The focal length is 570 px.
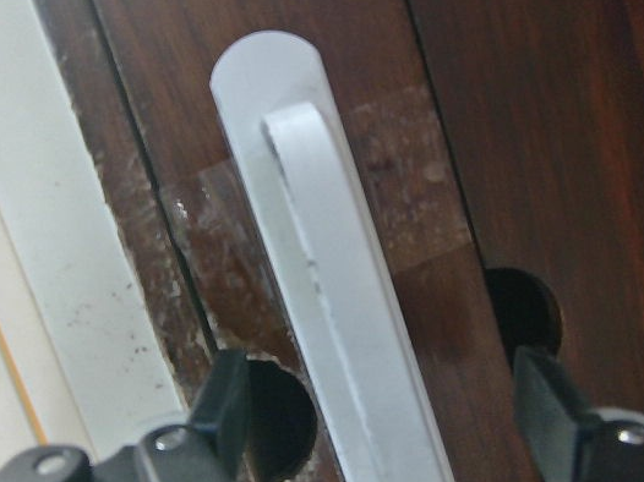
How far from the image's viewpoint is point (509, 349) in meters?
0.171

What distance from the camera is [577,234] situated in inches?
6.64

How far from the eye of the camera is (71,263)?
0.516 feet

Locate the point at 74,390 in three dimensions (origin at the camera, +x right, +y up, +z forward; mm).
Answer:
(-68, -41, 162)

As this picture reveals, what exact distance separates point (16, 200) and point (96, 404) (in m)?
0.060

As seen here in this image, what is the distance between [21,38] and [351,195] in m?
0.097

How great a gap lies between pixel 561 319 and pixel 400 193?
6.3cm

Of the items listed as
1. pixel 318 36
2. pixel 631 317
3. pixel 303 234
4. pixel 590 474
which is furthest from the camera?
pixel 631 317

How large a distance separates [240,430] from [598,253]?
0.377 feet

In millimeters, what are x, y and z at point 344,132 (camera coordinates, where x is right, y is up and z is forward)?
(6, 29, 154)

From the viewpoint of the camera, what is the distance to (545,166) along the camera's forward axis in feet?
0.541

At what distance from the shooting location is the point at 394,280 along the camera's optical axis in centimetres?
16.3

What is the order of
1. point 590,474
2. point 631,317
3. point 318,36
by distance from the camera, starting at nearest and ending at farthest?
1. point 590,474
2. point 318,36
3. point 631,317

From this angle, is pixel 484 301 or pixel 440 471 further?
pixel 484 301

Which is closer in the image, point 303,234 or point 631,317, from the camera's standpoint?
point 303,234

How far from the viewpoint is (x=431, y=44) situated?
0.156 meters

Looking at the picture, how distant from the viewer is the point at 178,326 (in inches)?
6.14

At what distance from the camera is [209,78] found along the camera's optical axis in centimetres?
15.0

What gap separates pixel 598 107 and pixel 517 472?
113 mm

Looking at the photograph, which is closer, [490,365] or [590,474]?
[590,474]

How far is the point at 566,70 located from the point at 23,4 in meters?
0.148

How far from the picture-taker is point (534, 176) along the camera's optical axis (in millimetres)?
165

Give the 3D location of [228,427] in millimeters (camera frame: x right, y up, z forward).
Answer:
(-19, -39, 122)
